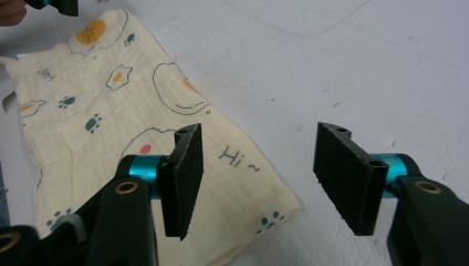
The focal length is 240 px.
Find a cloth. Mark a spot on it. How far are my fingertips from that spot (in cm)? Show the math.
Where the fingertips would meet: at (253, 146), depth: about 11.2 cm
Cloth: at (107, 96), depth: about 21.8 cm
Ahead = object depth - fingertip depth = 21.8 - 11.2 = 10.6 cm
Right of the fingertips: about -12.4 cm
Down from the fingertips: about -3.9 cm
Distance = sqrt(ahead^2 + right^2 + down^2) = sqrt(10.6^2 + (-12.4)^2 + (-3.9)^2) = 16.8 cm
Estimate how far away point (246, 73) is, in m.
0.198
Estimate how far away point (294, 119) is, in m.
0.166
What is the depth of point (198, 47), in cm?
23.2
